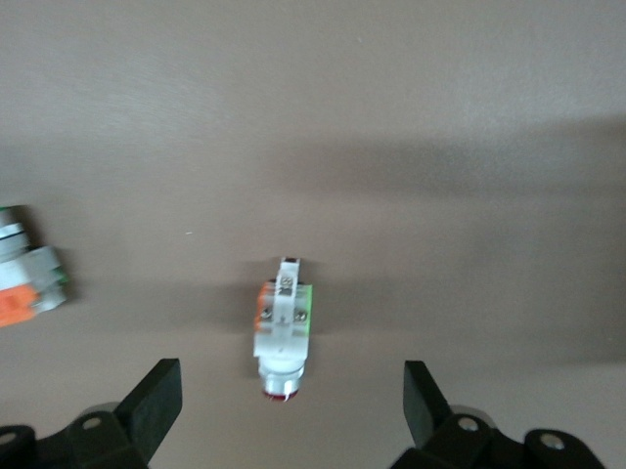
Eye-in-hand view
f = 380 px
Input: Please determine how far apart the red button located at (x=283, y=327) and the orange-red block located at (x=24, y=283) are. In mm, please. Leave out the unit.
Output: 142
Input: Let's figure out how wide the red button is. In mm, please. Leave out the unit.
Output: 31
Input: real length of the red button in mm? Leave out the unit.
Output: 85
Input: I want to know how far the orange-red block is from the camera. In mm, please. Leave out the unit.
Output: 203
Input: From the camera, how far is the red button in mm? Leave out the unit.
Output: 211
